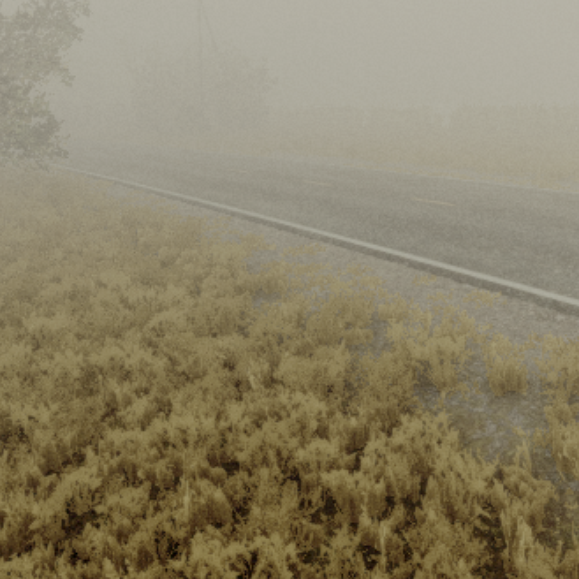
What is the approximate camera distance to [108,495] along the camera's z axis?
564 centimetres

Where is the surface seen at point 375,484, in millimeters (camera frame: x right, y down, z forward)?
(790, 1700, 5468)

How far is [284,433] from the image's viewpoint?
19.8 ft

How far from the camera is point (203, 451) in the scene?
6.20 metres

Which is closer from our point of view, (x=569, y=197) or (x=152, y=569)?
(x=152, y=569)

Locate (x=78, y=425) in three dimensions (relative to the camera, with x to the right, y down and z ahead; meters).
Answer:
(-2.40, 1.47, 6.92)

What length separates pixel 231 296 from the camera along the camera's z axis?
33.3 feet

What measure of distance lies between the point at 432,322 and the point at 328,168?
47.6 ft

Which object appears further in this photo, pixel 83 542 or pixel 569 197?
pixel 569 197

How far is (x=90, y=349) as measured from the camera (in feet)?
28.2

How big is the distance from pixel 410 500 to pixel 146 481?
8.75 ft

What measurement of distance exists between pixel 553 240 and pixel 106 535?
9543mm

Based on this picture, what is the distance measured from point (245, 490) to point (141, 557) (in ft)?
3.89

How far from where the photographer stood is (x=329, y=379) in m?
7.03

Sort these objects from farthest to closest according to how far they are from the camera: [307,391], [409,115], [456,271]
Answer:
1. [409,115]
2. [456,271]
3. [307,391]

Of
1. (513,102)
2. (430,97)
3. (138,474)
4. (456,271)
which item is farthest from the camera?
(430,97)

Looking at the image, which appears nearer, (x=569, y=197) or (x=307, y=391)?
(x=307, y=391)

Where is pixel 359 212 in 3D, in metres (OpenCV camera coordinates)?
(1.88, -2.12, 14.76)

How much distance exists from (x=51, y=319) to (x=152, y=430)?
399cm

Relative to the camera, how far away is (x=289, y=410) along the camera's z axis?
656 centimetres

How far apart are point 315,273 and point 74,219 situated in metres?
8.93

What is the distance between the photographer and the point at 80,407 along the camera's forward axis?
22.5 feet
